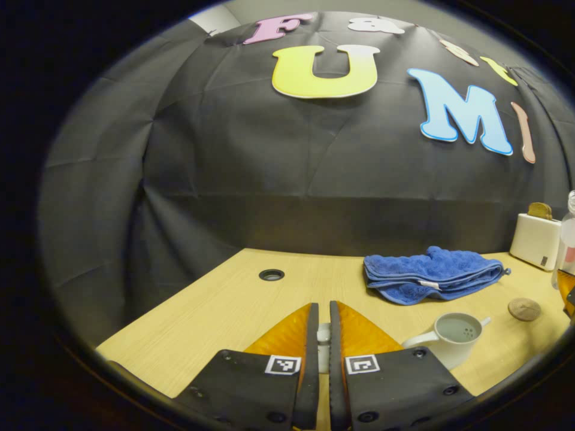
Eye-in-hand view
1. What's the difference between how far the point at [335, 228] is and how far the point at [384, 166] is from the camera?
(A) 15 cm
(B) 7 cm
B
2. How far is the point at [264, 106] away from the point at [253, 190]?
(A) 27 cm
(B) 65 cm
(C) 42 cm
A
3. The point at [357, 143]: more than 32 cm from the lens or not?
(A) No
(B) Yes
B
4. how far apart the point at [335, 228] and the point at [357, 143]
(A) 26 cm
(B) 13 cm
A
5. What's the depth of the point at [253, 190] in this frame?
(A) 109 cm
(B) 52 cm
B
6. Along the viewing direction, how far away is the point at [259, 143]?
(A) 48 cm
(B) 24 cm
A
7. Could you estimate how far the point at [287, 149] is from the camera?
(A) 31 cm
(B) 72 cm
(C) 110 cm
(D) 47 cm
D
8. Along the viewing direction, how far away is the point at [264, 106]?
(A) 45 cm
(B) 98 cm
A
